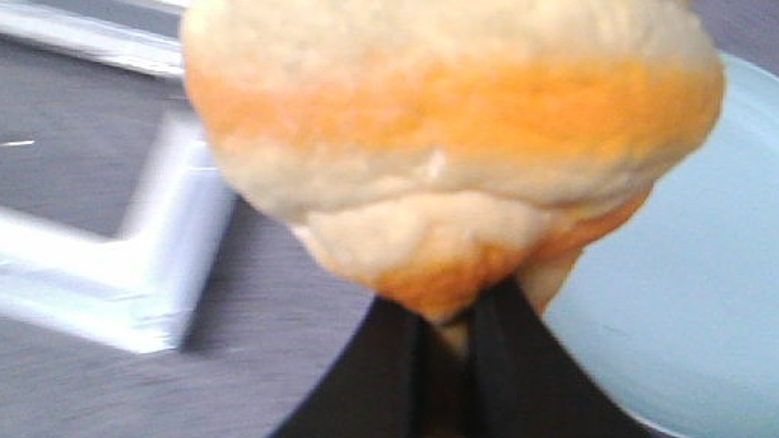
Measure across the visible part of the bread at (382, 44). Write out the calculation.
Actual size ≈ 7.1 cm
Endpoints: (184, 44), (713, 44)
Size in pixels = 713 - 184 = 529 px
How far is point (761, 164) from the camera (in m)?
0.391
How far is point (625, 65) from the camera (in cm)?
9.2
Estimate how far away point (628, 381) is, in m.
0.332
